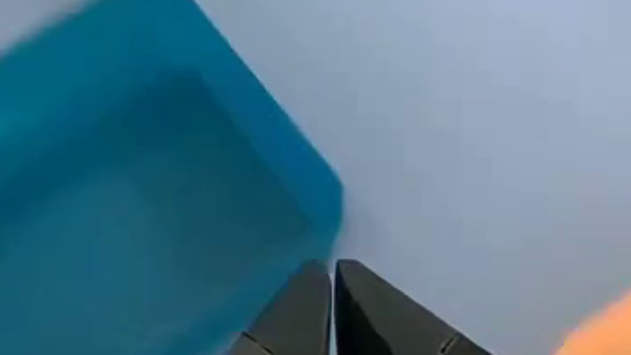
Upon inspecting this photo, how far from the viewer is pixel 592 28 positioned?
341mm

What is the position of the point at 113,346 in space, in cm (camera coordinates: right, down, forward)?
(-10.0, 8.4, 28.4)

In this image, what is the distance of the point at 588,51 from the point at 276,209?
0.194 metres

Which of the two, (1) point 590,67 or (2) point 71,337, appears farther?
(1) point 590,67

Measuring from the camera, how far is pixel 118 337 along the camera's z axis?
0.286 metres

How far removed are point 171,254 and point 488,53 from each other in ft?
0.684

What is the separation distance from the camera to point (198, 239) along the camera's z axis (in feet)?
1.005

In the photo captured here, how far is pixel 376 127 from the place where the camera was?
0.328 metres

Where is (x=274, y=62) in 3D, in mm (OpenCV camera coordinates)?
(-25, -69, 355)

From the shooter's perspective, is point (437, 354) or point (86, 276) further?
point (86, 276)

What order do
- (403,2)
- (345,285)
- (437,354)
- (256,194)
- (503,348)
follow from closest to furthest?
(437,354) < (345,285) < (503,348) < (256,194) < (403,2)

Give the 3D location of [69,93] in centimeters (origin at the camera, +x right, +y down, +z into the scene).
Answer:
(-14.6, -5.0, 34.4)

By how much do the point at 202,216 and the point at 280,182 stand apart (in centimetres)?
4.5

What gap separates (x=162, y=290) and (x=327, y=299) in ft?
0.743

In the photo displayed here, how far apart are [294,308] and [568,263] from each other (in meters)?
0.240

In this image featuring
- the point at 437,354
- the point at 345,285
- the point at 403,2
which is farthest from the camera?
the point at 403,2

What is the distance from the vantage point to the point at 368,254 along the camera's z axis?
0.298 m

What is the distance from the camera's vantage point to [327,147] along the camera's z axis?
0.325 m

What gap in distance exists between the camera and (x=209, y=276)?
0.297m

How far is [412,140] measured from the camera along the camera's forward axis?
12.71 inches

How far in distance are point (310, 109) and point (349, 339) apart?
0.255 m

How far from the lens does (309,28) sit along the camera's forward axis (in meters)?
0.363

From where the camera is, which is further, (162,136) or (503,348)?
(162,136)
